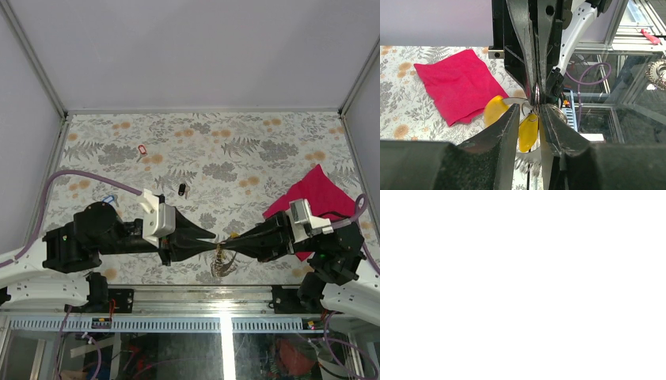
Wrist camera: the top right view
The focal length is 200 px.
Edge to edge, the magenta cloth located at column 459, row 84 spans 21 cm.
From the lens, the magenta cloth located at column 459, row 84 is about 63 cm away.
